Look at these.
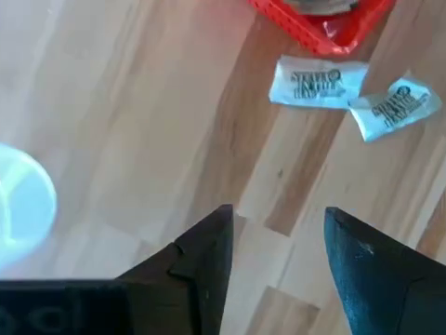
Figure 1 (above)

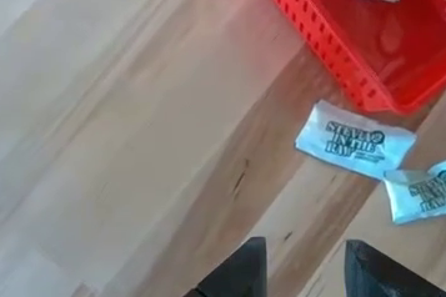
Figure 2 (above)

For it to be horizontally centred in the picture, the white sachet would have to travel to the left.
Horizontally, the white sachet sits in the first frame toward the right.
